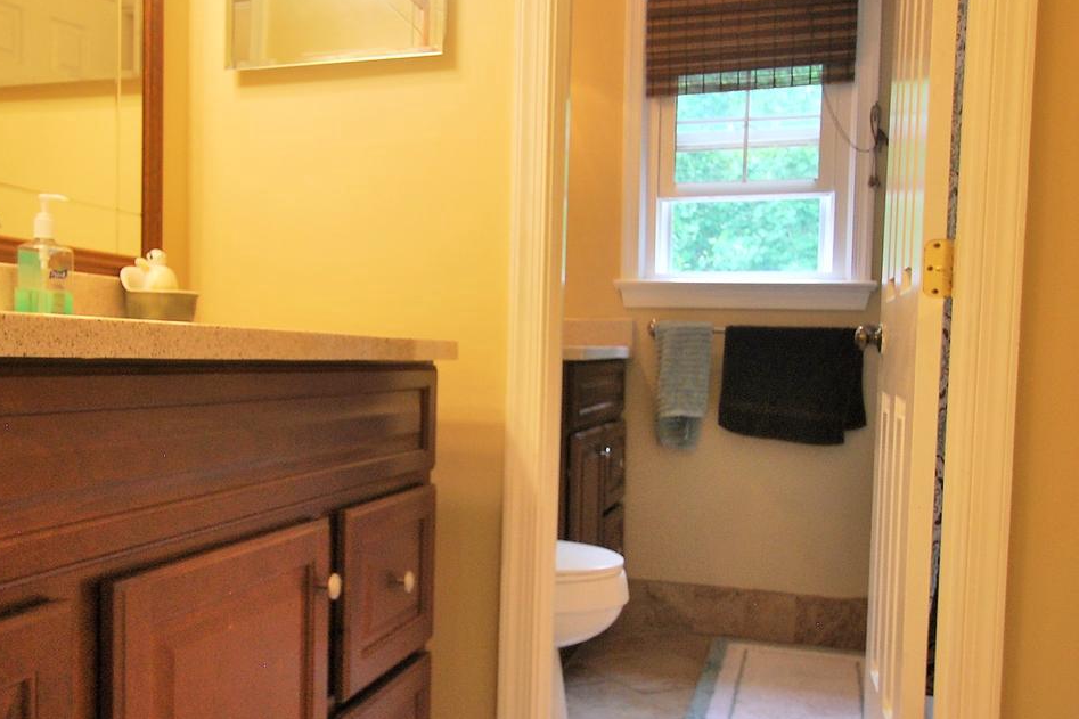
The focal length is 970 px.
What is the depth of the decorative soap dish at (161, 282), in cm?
162.5
